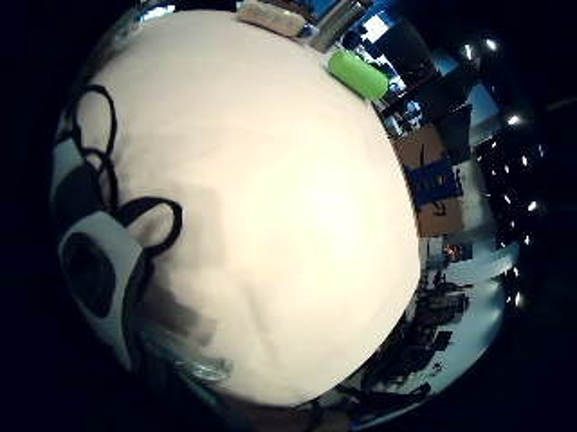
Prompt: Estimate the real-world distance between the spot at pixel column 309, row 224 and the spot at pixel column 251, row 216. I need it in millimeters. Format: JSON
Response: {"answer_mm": 43}

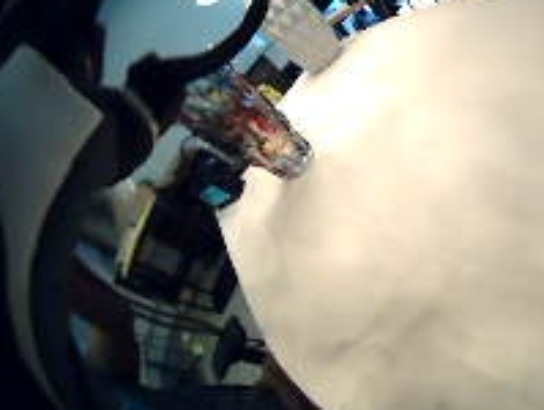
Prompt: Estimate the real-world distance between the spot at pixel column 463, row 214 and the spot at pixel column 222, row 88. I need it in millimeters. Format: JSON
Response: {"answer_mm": 257}

